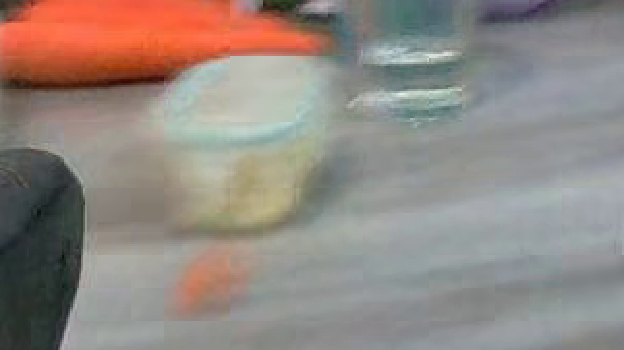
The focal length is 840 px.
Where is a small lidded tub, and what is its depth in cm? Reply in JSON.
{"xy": [239, 139], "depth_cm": 30.4}
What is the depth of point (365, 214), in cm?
33.4
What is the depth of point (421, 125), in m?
0.41
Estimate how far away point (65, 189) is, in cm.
9.4
